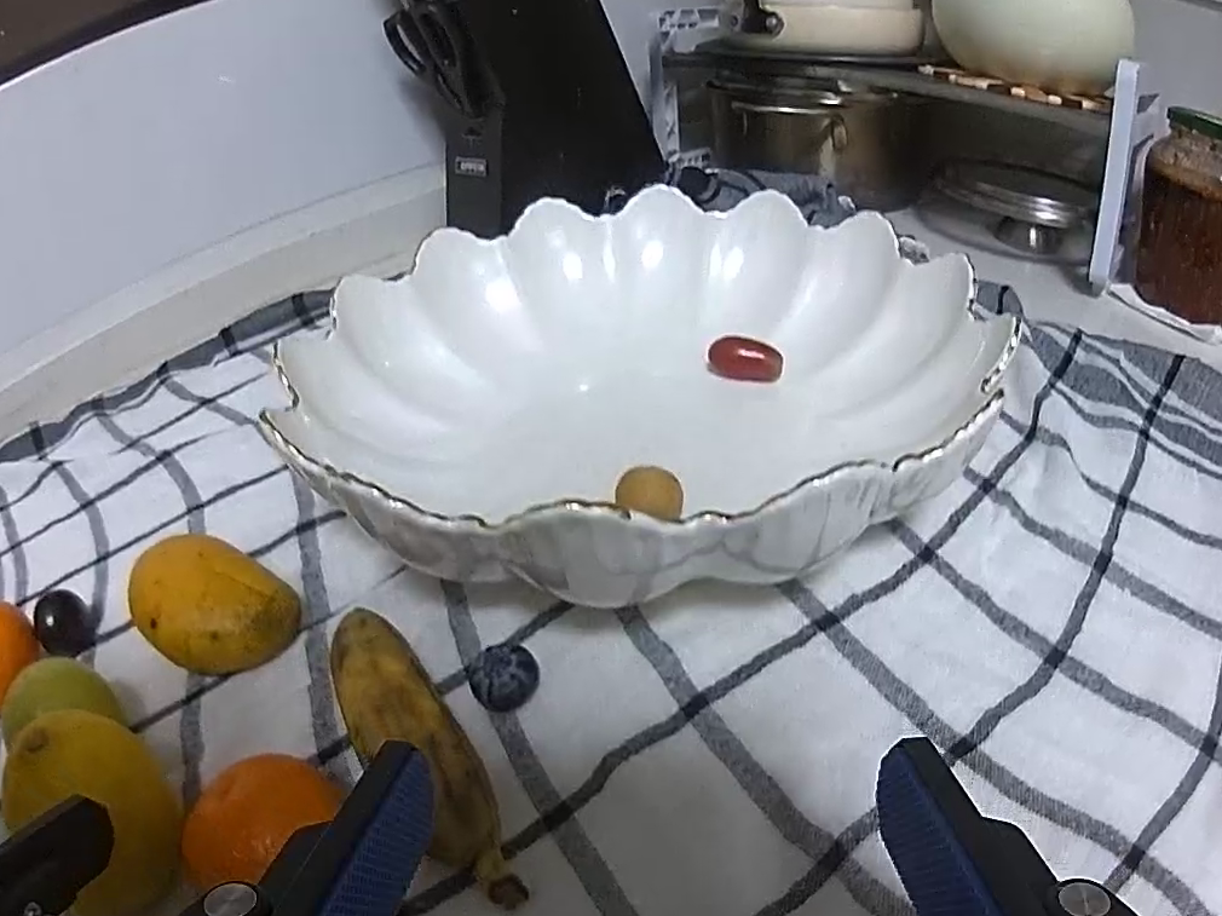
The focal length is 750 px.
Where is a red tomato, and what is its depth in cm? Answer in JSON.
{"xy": [744, 357], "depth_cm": 32.9}
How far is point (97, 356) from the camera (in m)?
0.416
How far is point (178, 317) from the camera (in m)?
0.450
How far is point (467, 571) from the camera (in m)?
0.217
